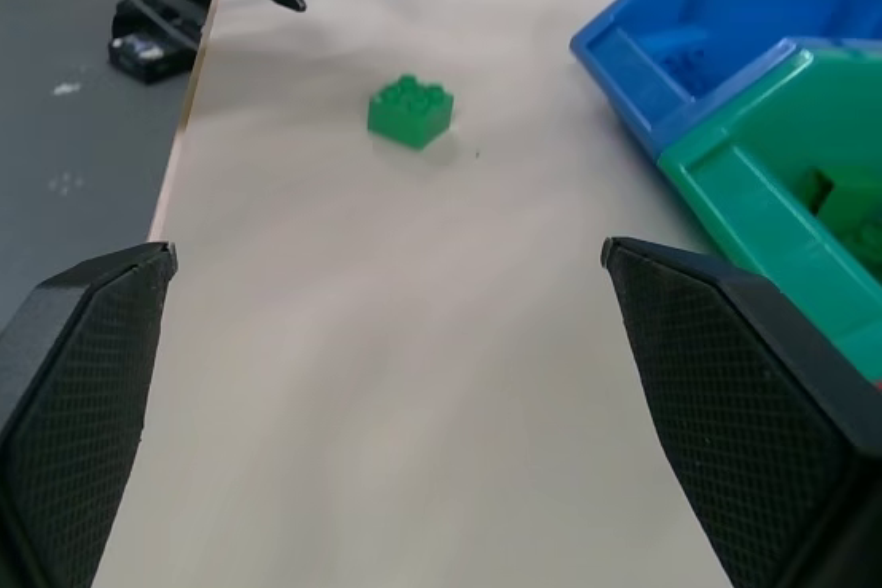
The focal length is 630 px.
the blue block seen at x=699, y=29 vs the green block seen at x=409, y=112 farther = the blue block
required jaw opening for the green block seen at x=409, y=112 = 42 millimeters
